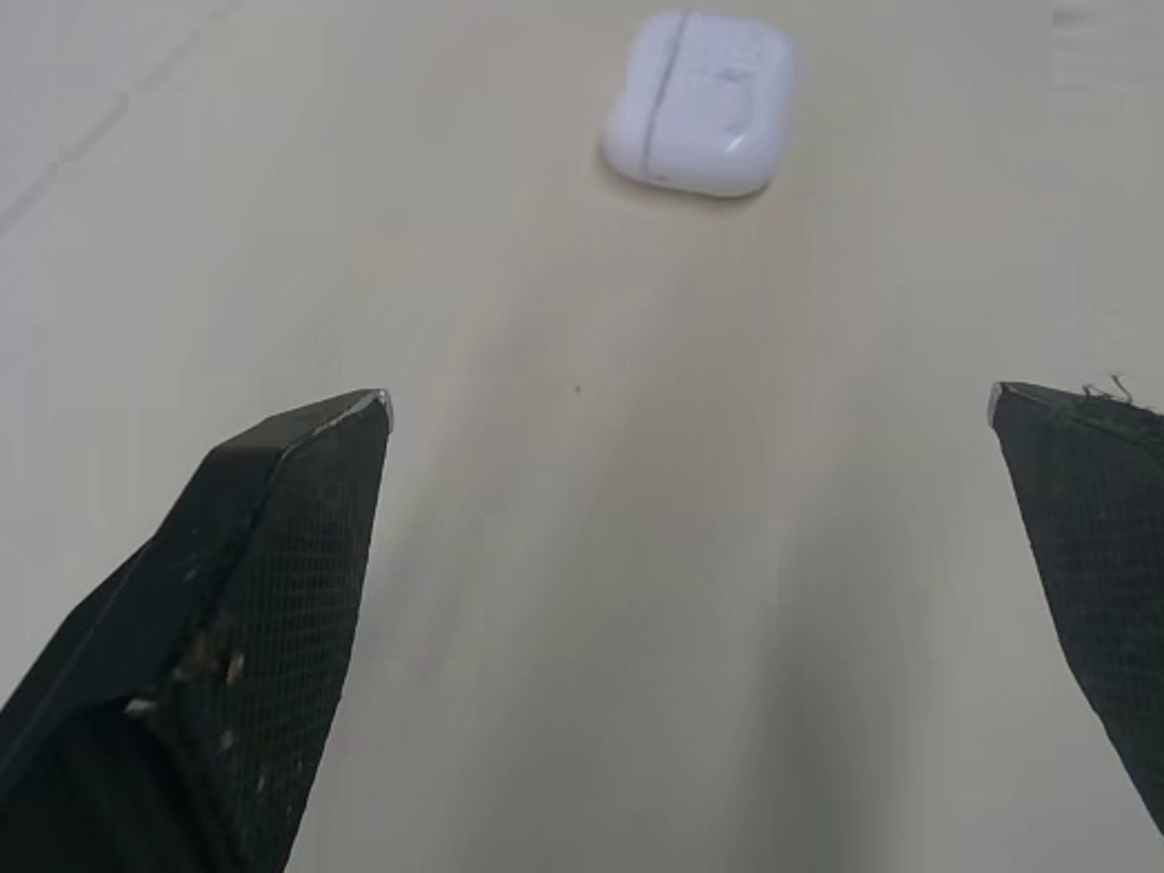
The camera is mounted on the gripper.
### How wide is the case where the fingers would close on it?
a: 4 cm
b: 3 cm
a

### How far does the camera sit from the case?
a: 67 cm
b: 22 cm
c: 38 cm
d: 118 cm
b

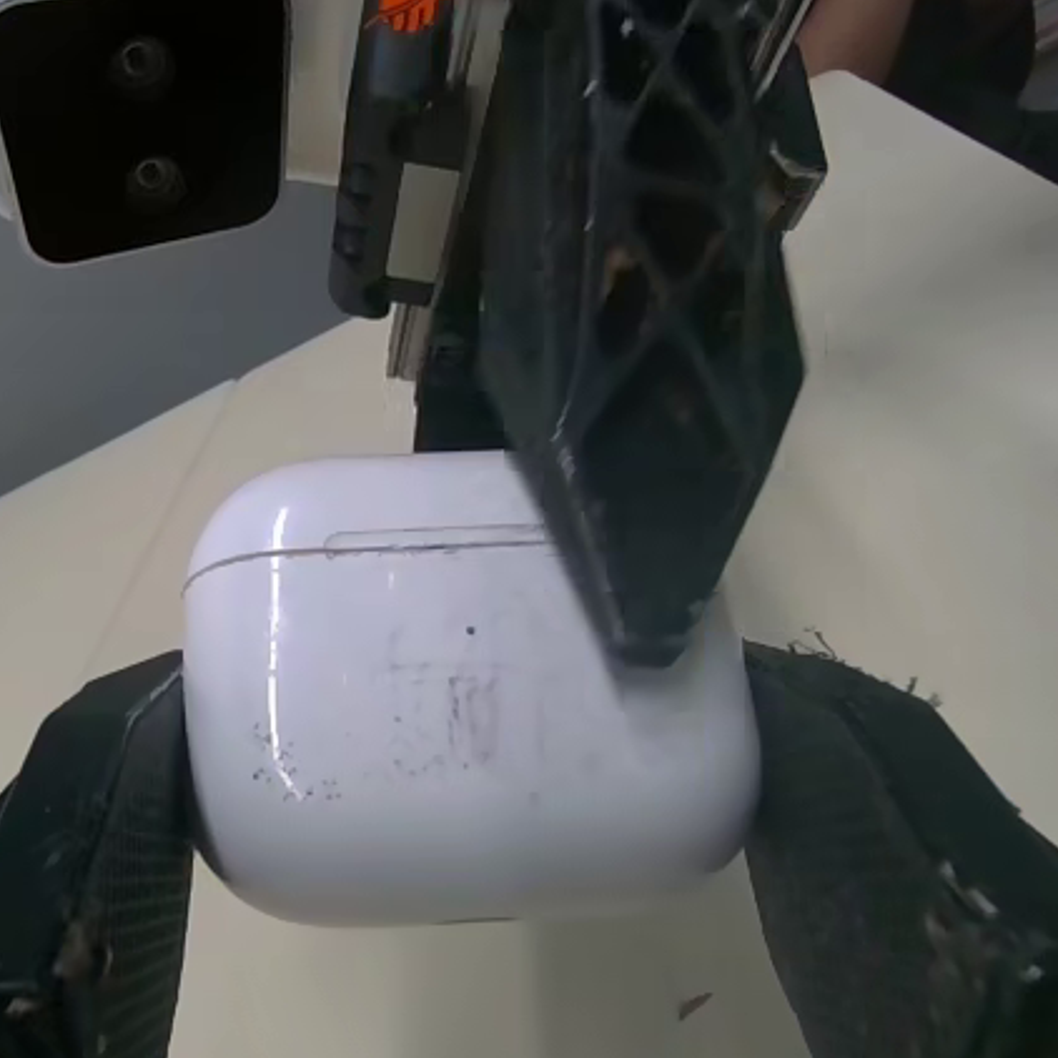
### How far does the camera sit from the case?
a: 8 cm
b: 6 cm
a

